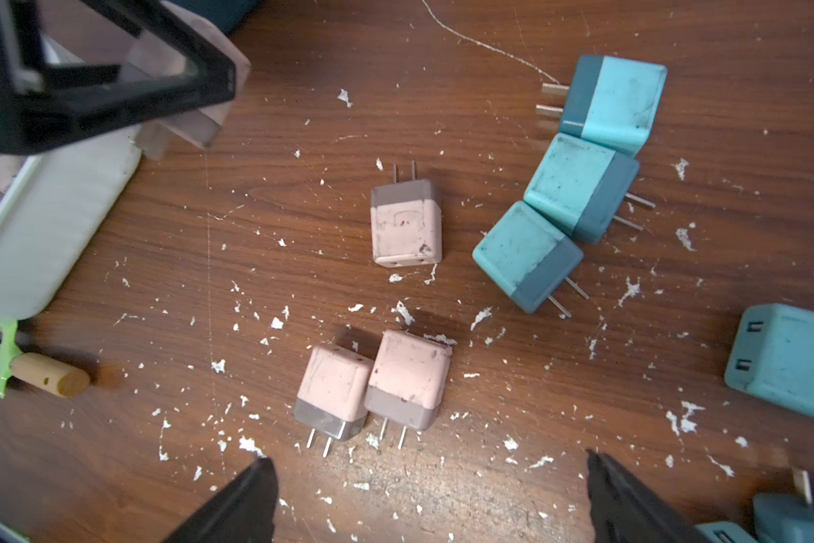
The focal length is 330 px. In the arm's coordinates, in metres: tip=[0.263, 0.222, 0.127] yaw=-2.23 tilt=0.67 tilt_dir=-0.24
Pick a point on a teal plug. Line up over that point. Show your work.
Teal plug: at (527, 255)
Spot straight below the gripper: (474, 407)
Error right in the image ≈ 0.034 m
Error up in the image ≈ 0.081 m
Image right, in the arm's axes = (cos(yaw), sin(yaw)) = (cos(-2.23), sin(-2.23)) = (-0.612, -0.790)
Image up, in the arm's axes = (-sin(yaw), cos(yaw)) = (0.790, -0.612)
Move = error right × image right + error up × image up = 0.034 × (-0.612, -0.790) + 0.081 × (0.790, -0.612) = (0.043, -0.076) m
New position = tip + move = (0.263, 0.222) + (0.043, -0.076) = (0.306, 0.146) m
Length of the move = √(0.043² + (-0.076)²) = 0.087 m
Lined up before moving (within 0.02 m)? 0.087 ≥ 0.02, so no
